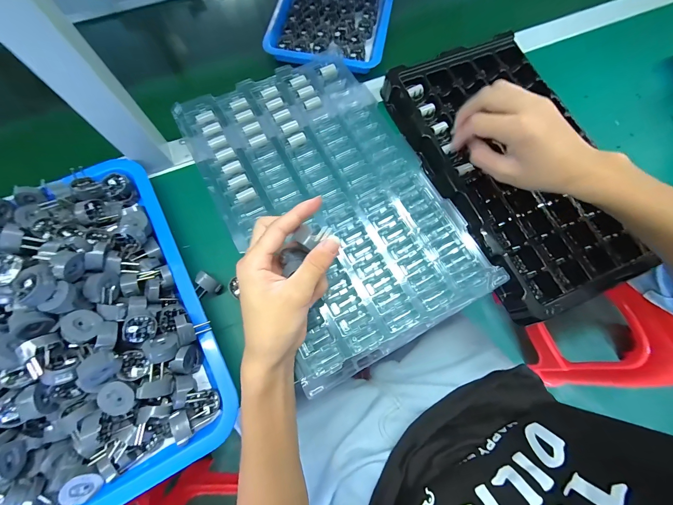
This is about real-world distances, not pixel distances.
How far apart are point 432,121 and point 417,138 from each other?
0.038 meters

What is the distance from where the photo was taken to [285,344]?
22.7 centimetres

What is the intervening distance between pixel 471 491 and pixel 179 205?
0.445 metres

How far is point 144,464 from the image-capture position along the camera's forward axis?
269 mm

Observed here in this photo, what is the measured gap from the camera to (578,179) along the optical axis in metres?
0.262

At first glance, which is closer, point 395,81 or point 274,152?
point 274,152

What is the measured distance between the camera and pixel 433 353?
459mm

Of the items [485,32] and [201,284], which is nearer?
[201,284]

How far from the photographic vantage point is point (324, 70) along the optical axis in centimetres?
38.6

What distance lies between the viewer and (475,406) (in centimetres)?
37.6

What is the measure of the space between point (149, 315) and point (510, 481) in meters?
0.369

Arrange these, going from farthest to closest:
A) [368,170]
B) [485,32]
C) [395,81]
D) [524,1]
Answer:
[485,32] → [524,1] → [395,81] → [368,170]

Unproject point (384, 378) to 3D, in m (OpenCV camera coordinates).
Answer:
(0.076, 0.198, 0.454)

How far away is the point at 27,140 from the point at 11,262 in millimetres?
1192

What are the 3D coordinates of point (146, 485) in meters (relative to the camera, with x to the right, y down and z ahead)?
(-0.171, 0.211, 0.261)

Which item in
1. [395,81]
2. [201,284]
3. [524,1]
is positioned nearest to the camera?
[201,284]

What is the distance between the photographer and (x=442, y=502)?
0.279 metres

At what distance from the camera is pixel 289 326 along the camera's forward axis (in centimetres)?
22.2

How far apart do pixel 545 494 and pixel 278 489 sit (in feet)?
0.752

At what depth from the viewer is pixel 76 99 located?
0.261 m

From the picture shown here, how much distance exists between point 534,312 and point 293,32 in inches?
20.03

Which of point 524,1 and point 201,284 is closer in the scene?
point 201,284

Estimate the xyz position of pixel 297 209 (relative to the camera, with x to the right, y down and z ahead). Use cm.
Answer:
(-3.2, -3.6, 23.8)
